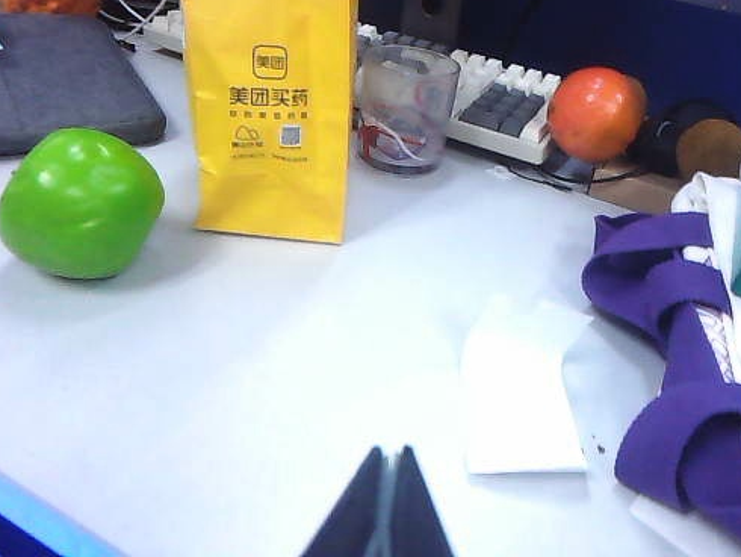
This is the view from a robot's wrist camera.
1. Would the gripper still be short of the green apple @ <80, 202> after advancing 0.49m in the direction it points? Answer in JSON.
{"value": false}
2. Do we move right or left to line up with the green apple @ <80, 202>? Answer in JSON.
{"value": "left"}
